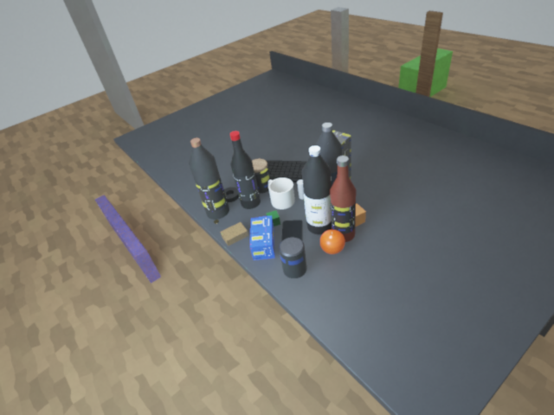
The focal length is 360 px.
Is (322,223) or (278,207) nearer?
(322,223)

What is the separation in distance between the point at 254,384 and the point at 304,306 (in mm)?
959

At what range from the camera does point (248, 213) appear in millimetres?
1338

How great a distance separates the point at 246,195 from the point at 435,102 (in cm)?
93.1

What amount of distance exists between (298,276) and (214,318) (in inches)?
45.05

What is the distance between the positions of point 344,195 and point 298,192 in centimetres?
36.3

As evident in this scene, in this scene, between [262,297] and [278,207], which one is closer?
[278,207]

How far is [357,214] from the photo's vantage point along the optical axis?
118.9 centimetres

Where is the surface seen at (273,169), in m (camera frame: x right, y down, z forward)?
(-0.013, -0.159, 1.495)

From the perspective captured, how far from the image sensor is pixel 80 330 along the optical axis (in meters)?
2.110

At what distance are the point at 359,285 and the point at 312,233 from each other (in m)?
0.253

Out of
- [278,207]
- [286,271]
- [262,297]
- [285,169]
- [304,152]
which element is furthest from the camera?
[262,297]

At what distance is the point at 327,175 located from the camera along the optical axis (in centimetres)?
106.4

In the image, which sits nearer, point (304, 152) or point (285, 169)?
point (285, 169)

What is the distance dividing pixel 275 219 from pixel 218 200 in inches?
8.51

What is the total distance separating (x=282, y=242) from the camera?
1.057 meters

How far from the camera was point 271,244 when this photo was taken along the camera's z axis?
1.119m

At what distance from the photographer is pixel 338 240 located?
1.098 metres

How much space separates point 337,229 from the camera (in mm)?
1144

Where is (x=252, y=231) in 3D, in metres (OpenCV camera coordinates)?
(-0.080, 0.077, 1.172)

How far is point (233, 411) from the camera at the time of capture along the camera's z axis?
5.493 feet

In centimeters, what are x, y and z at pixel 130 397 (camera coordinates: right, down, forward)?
(-72.3, 93.7, 178.5)

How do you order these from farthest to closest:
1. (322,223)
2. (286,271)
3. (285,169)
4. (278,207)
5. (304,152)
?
1. (304,152)
2. (285,169)
3. (278,207)
4. (322,223)
5. (286,271)
